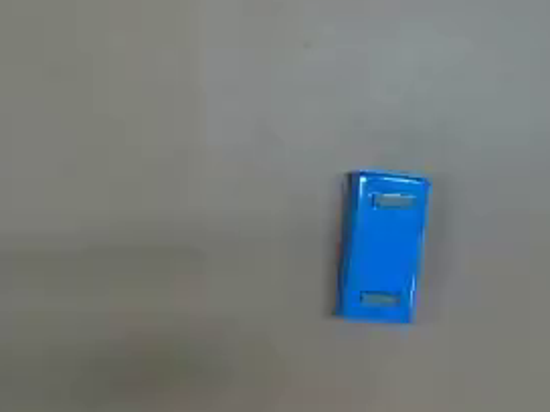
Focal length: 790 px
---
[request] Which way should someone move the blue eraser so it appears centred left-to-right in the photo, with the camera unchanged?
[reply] Left
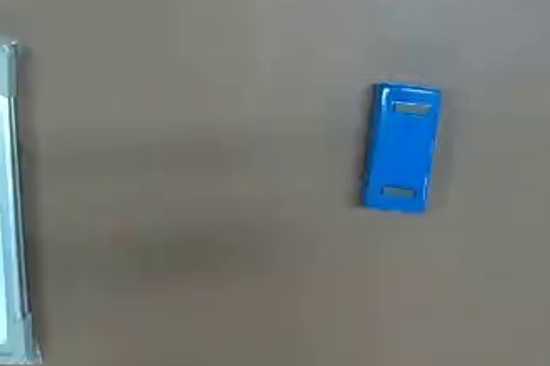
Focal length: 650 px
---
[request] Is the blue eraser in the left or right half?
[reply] Right
